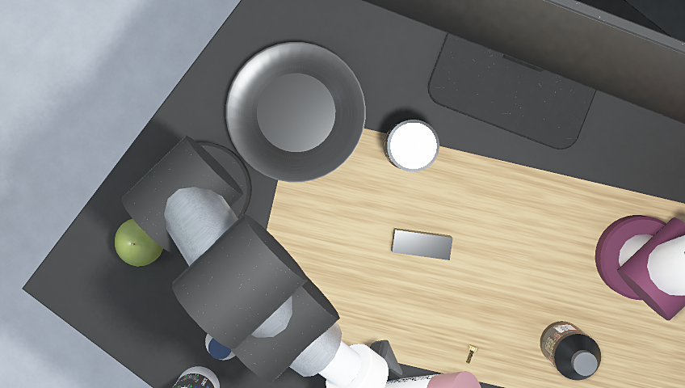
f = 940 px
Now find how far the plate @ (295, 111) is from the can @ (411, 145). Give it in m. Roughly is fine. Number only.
0.2

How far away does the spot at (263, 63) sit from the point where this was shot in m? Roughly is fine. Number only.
1.3

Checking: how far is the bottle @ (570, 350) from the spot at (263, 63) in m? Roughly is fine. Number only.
0.6

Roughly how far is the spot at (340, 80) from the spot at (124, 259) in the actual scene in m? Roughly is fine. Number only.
0.4

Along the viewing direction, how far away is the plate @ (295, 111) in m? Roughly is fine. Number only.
1.3

